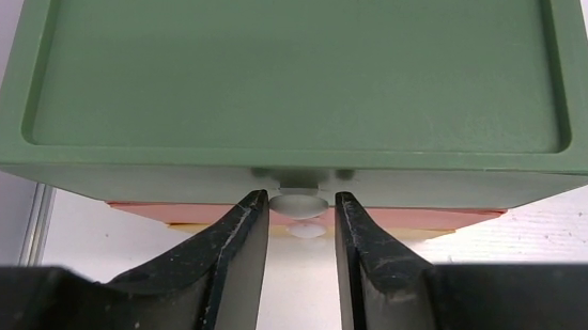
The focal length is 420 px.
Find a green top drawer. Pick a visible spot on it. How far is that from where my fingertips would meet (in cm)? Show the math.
Where the fingertips would meet: pixel (300, 200), depth ≈ 14.9 cm
Green top drawer: pixel (382, 47), depth ≈ 12.9 cm
Ahead = object depth − fingertip depth = 12.9 − 14.9 = -2.0 cm
Right of the fingertips ≈ 2.6 cm
Down from the fingertips ≈ -4.9 cm
Total distance = √(ahead² + right² + down²) = √((-2.0)² + 2.6² + (-4.9)²) = 5.9 cm
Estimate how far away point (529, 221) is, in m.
0.330
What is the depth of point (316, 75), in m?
0.127
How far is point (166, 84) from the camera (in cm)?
12.7
